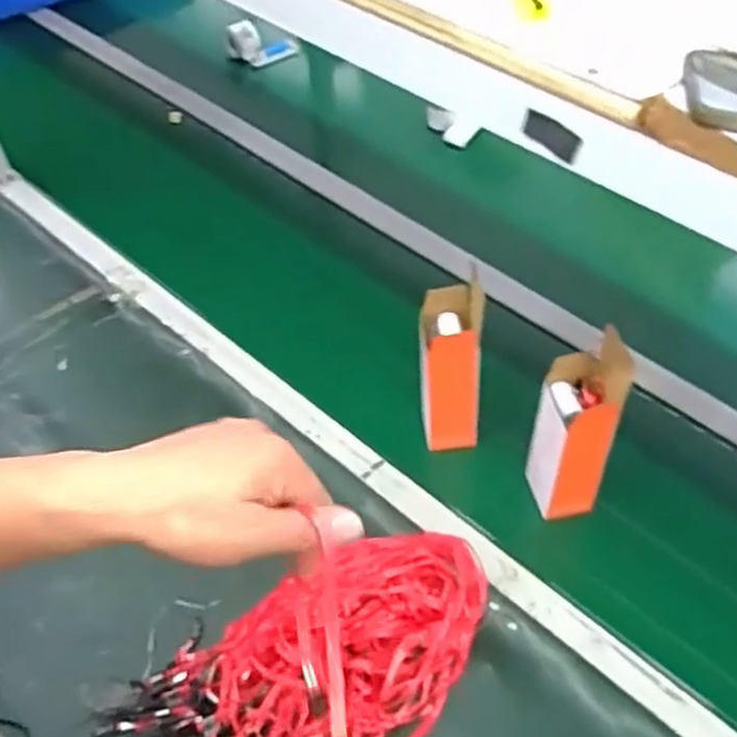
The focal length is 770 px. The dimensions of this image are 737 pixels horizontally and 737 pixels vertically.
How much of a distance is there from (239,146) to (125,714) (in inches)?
36.77

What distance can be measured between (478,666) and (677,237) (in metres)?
1.059

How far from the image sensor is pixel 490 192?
1.574 metres

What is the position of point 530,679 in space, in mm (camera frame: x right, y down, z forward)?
(159, 301, 730)

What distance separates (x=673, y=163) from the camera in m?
0.718

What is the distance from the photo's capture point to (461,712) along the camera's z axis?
2.393 feet

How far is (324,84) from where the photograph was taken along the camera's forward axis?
5.163ft

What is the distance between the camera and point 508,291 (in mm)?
1073

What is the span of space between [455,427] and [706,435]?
303 mm

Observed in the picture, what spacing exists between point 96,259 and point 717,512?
2.992 ft

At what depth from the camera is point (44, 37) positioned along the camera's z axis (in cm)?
166.5

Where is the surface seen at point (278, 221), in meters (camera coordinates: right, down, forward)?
(-0.153, -0.259, 1.374)

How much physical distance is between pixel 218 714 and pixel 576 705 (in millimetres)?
328

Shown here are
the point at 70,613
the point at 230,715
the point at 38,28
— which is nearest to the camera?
the point at 230,715

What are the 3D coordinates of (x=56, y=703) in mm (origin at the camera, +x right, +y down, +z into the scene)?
(-285, 310, 748)

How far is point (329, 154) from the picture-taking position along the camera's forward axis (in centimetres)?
168.1

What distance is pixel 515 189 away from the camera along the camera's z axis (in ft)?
5.152

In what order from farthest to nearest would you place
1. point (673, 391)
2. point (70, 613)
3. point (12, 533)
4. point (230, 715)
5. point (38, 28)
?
point (38, 28), point (673, 391), point (70, 613), point (230, 715), point (12, 533)

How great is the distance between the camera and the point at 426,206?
4.823ft

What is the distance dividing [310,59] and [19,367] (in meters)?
0.872

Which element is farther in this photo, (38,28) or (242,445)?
(38,28)

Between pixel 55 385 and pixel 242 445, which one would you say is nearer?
pixel 242 445

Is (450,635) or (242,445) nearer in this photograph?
(242,445)
